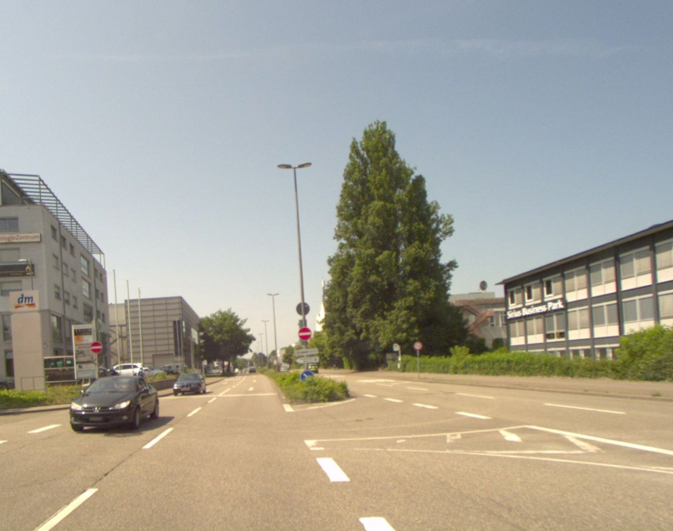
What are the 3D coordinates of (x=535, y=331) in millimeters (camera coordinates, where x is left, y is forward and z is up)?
(-19989, 53509, -7342)

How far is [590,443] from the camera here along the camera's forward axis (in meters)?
9.47

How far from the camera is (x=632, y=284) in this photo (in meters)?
42.0

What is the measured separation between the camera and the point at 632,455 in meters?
8.33

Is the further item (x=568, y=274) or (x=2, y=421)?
(x=568, y=274)

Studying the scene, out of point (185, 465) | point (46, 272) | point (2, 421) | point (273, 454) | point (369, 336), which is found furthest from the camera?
point (369, 336)

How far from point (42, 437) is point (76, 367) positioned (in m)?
13.9

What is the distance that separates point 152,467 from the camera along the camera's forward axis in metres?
6.86

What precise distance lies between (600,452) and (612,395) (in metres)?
12.1

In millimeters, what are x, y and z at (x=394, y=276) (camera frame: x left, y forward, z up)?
(-6239, 59588, -1700)

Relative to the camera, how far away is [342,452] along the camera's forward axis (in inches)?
335

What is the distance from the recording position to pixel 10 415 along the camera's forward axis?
47.8 ft

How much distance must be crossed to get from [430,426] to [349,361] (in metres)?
68.5

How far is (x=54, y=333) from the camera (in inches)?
1517

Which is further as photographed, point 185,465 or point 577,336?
point 577,336

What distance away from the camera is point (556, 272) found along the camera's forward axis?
50975 mm

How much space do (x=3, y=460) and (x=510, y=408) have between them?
15.0 meters

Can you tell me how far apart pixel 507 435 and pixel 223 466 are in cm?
646

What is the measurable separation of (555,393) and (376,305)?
39.7m

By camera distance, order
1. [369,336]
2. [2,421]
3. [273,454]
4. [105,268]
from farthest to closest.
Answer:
1. [105,268]
2. [369,336]
3. [2,421]
4. [273,454]

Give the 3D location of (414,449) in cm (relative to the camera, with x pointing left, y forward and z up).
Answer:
(-143, 881, -348)

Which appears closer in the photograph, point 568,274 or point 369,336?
point 568,274

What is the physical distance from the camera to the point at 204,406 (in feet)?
59.4
